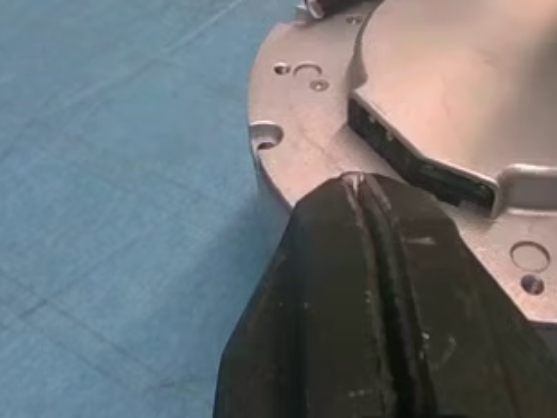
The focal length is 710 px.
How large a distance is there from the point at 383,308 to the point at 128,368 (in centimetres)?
7.7

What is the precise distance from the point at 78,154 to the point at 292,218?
0.11 meters

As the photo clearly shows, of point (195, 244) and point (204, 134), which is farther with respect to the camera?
point (204, 134)

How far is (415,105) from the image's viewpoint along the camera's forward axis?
11.0cm

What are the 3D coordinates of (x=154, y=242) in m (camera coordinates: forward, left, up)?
(0.156, 0.027, -0.007)

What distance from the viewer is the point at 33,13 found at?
0.770 feet

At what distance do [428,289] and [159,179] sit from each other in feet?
0.35

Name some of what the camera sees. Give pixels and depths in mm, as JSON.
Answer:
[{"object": "lid", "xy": [529, 76], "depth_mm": 112}]

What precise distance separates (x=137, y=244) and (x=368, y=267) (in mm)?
90

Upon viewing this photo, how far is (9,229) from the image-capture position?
0.16 metres

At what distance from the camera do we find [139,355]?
0.14 m

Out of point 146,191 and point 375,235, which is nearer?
point 375,235

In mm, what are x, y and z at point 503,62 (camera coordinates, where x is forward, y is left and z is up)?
(115, -37, 24)

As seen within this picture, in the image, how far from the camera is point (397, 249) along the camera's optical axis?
7.9cm

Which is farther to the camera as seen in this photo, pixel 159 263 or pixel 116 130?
pixel 116 130

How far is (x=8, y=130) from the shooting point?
0.19 m

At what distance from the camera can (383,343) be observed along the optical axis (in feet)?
0.22

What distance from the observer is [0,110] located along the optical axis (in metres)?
0.20
